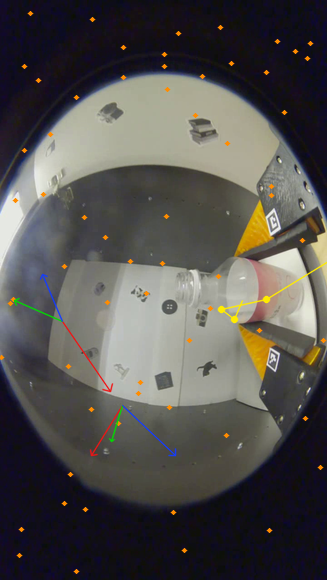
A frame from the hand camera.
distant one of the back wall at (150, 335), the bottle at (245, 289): the back wall
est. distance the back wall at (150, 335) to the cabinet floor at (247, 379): 27.9cm
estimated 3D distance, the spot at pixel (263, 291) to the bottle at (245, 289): 2.0cm
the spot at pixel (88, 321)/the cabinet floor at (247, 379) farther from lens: the spot at pixel (88, 321)
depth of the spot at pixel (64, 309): 33.2cm
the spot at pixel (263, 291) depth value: 9.2cm
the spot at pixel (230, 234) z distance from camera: 25.2cm
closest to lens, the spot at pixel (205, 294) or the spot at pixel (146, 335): the spot at pixel (205, 294)
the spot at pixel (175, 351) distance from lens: 29.5cm
